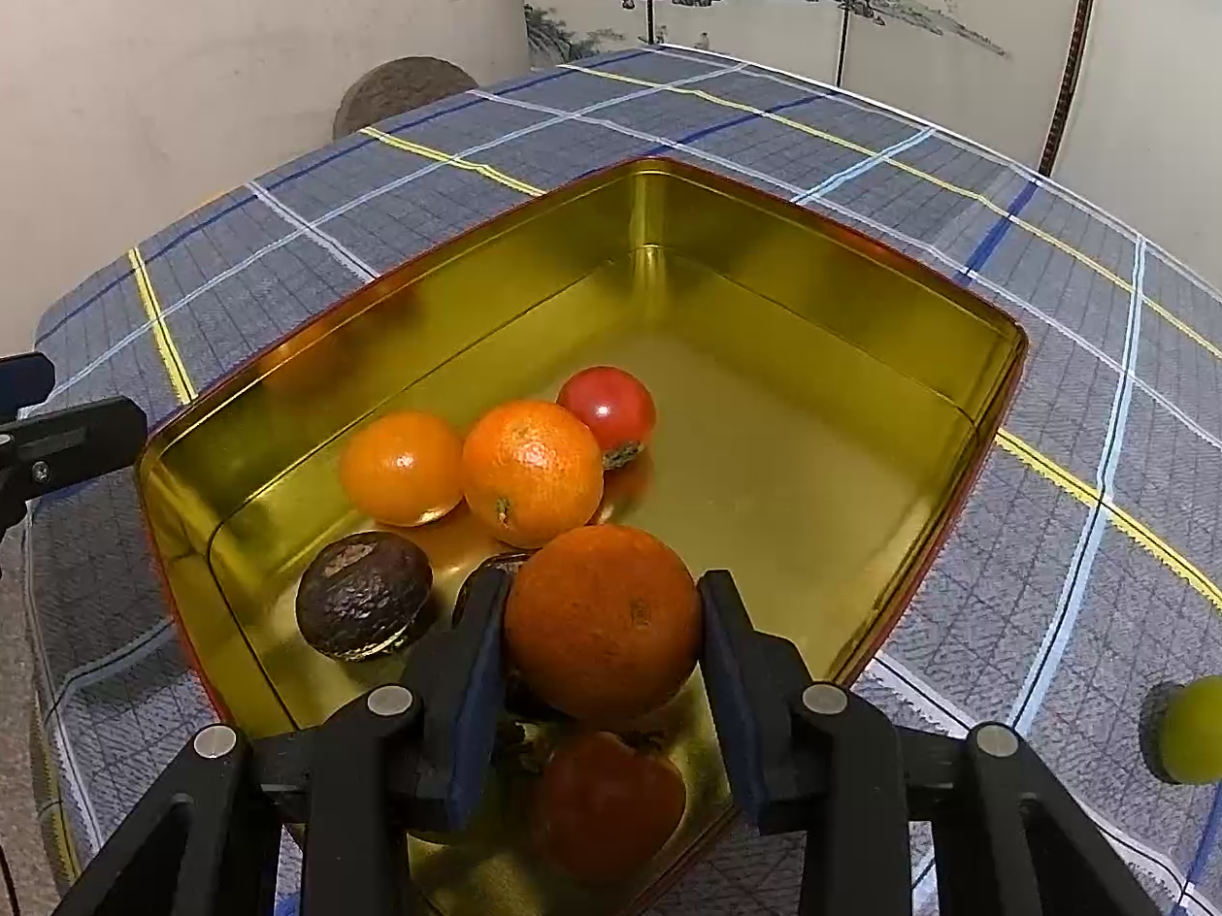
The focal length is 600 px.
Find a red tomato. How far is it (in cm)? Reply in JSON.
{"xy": [610, 405], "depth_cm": 17.5}
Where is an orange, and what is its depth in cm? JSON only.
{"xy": [605, 618], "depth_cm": 9.9}
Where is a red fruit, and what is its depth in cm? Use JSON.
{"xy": [605, 802], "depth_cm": 10.1}
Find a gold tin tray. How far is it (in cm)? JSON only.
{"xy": [799, 317], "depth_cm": 23.7}
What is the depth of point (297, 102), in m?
1.252
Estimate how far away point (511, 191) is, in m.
0.328
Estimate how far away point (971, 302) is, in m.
0.171
